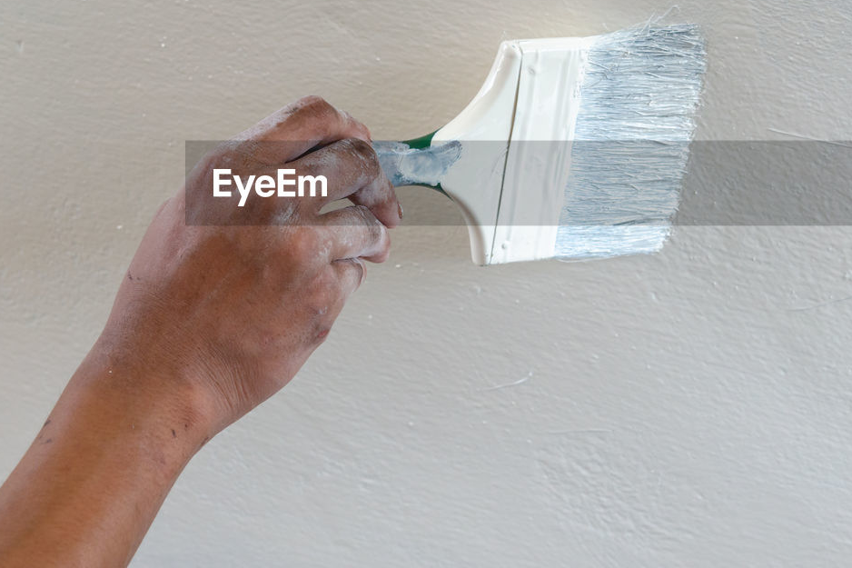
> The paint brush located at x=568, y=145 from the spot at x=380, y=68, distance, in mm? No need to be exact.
approx. 91 millimeters
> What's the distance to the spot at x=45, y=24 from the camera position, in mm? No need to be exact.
approx. 606 millimeters
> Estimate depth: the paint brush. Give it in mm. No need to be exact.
approx. 545 millimeters
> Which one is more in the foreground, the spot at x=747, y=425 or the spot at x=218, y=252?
the spot at x=218, y=252
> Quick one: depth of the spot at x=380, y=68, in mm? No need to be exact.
approx. 575 millimeters
